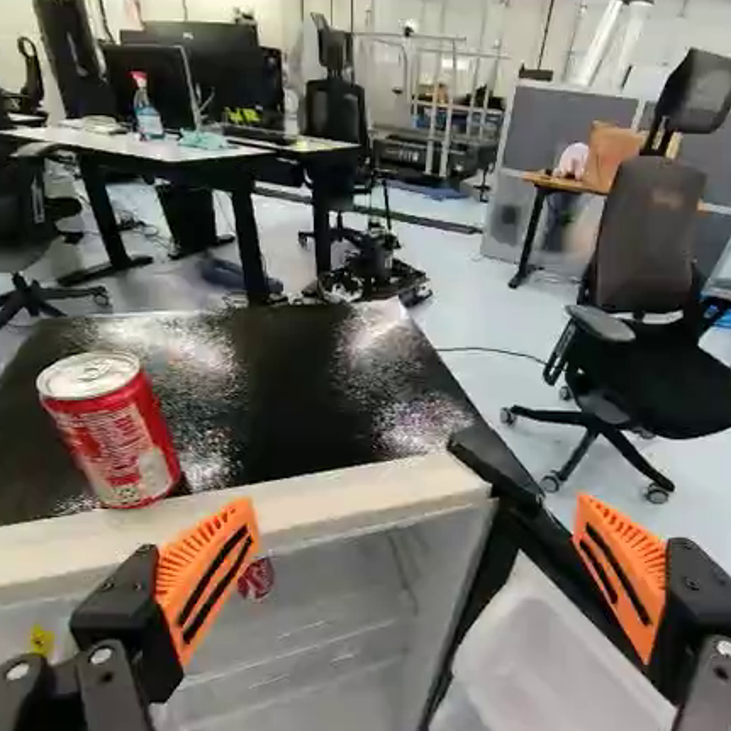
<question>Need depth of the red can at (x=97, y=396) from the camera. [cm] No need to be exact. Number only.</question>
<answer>24</answer>
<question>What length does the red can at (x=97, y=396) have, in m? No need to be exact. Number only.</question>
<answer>0.11</answer>
